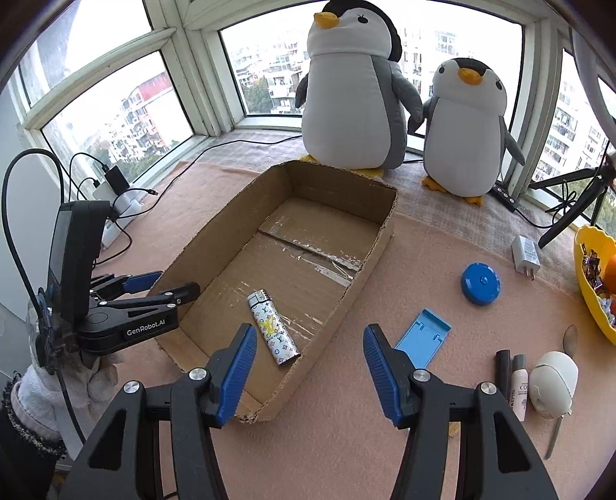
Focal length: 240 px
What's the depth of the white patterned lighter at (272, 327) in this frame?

Around 21.6 centimeters.

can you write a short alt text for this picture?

a robot's grippers reach over a table with an open cardboard box and assorted small items, with stuffed toys by the windows behind.

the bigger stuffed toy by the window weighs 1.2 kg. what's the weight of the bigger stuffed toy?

it weighs 1.2 kg.

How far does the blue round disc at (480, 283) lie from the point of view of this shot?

That's 20.8 centimeters.

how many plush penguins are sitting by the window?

two

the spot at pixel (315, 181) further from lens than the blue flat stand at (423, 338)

Yes

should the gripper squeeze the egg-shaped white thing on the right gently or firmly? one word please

gently

